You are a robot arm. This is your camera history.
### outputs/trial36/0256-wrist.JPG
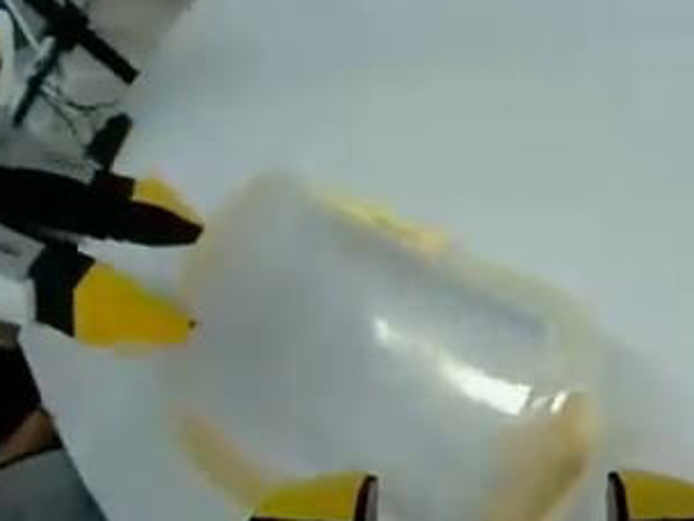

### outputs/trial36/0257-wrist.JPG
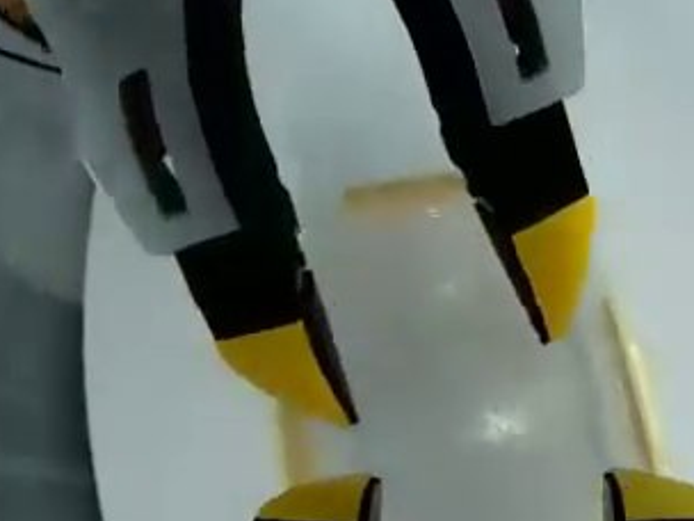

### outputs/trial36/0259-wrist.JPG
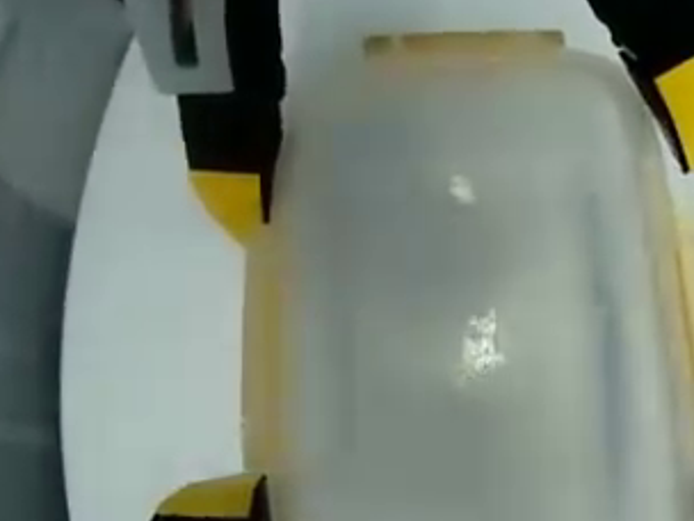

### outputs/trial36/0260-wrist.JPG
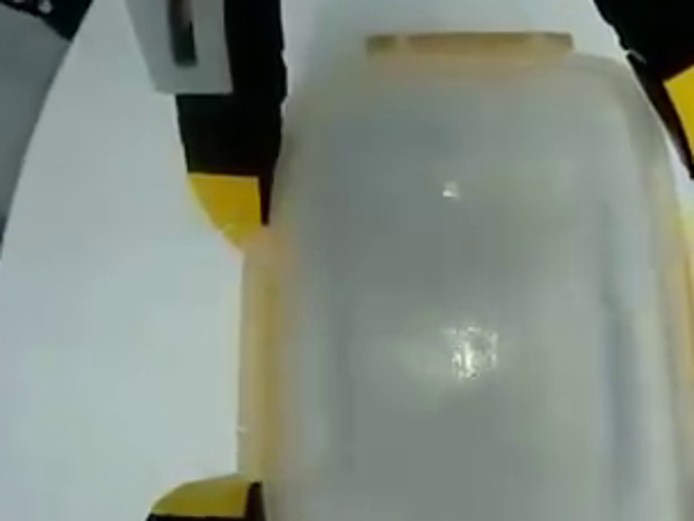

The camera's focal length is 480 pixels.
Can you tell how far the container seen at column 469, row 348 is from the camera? Looks like 135 mm.
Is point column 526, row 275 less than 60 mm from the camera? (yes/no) No.
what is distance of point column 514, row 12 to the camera About 218 mm.
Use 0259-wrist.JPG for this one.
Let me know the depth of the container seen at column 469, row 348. I'd say 140 mm.
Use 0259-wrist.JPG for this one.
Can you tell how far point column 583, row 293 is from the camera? The camera is 135 mm from point column 583, row 293.
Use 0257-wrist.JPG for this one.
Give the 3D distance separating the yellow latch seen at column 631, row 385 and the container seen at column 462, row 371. Just about 78 mm.
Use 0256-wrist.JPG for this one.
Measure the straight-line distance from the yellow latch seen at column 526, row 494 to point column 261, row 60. Straight line: 403 mm.
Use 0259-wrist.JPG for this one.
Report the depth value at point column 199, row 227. Depth: 217 mm.
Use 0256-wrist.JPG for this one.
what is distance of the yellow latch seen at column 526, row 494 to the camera I'd say 169 mm.
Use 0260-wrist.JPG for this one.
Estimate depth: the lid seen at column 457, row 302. Approximately 139 mm.
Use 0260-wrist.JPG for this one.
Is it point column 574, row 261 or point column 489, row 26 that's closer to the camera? It looks like point column 574, row 261 is nearer.
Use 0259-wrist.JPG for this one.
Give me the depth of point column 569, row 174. That's 143 mm.
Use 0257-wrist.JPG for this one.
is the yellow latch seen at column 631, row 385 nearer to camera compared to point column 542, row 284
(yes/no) No.
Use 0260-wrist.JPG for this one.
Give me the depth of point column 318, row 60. About 230 mm from the camera.
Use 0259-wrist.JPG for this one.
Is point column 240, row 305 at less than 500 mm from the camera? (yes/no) Yes.
